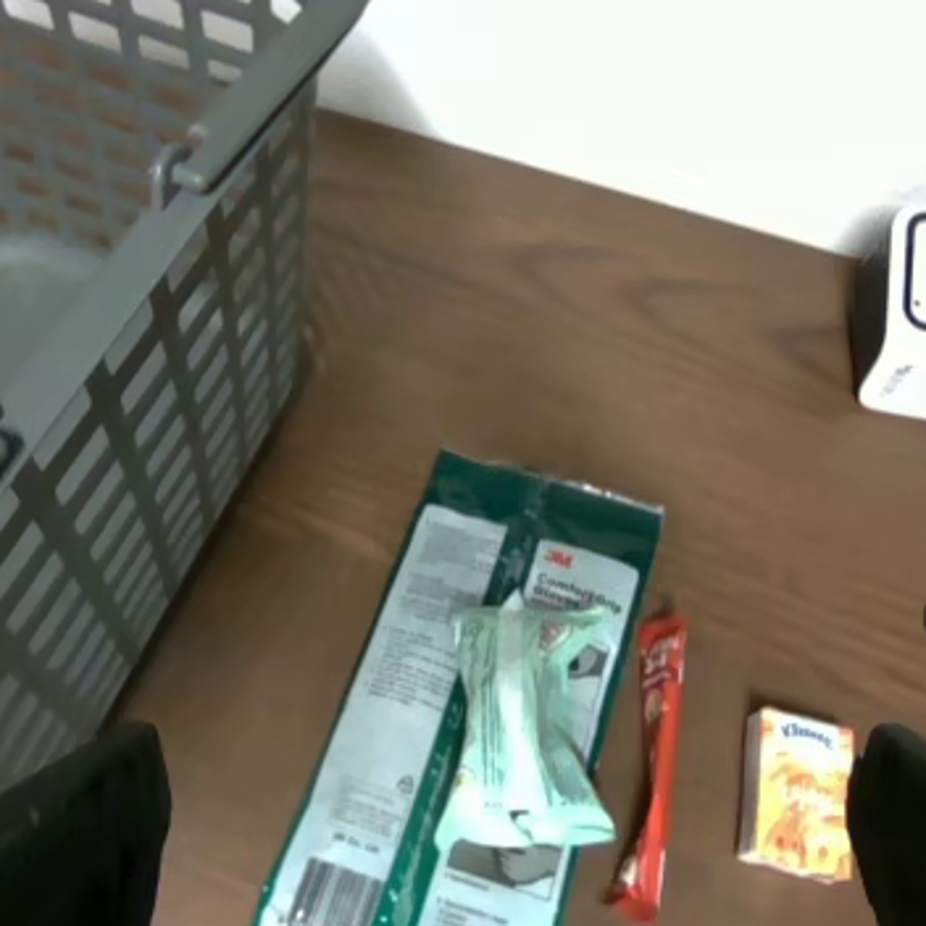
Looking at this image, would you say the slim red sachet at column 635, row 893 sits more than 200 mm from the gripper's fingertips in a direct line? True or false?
True.
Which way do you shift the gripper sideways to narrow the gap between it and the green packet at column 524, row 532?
Right.
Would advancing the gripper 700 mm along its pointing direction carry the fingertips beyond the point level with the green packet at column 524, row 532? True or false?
True.
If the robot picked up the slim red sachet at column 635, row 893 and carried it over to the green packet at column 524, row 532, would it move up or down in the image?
Up.
